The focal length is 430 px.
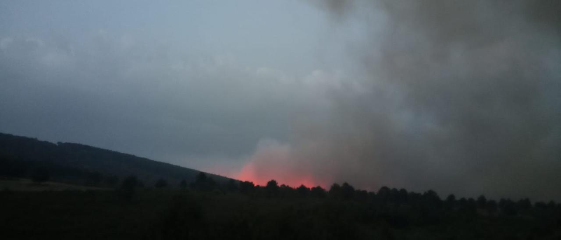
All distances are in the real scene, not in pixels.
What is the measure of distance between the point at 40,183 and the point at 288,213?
5312 cm

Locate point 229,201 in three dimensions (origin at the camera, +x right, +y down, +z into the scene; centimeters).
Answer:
(-559, 891, 4734)

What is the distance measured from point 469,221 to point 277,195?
29.5 metres

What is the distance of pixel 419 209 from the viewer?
7150 centimetres

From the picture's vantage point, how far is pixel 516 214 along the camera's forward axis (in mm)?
75688

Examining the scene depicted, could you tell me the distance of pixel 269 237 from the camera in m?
27.1

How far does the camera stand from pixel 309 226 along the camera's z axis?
29.0 meters

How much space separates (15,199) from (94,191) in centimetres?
1557

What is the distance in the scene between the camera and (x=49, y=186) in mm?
63562

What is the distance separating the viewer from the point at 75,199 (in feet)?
172

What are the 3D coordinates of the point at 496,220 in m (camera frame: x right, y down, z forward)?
(31.89, 14.83, 63.72)

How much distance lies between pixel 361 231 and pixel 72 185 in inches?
2155

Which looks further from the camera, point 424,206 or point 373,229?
point 424,206

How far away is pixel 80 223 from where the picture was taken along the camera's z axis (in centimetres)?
4038

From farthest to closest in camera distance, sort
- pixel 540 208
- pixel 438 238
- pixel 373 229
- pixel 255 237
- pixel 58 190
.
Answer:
pixel 540 208, pixel 58 190, pixel 438 238, pixel 373 229, pixel 255 237

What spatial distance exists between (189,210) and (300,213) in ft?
26.6

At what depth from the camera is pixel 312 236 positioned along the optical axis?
91.0ft

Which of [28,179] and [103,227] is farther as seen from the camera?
[28,179]

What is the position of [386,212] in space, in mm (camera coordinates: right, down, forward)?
(15331, 13371, 62344)

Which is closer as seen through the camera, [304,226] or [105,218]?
[304,226]

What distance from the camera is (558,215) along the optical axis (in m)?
40.6

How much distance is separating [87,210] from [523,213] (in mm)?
70860

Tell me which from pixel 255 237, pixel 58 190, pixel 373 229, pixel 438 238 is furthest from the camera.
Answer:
pixel 58 190
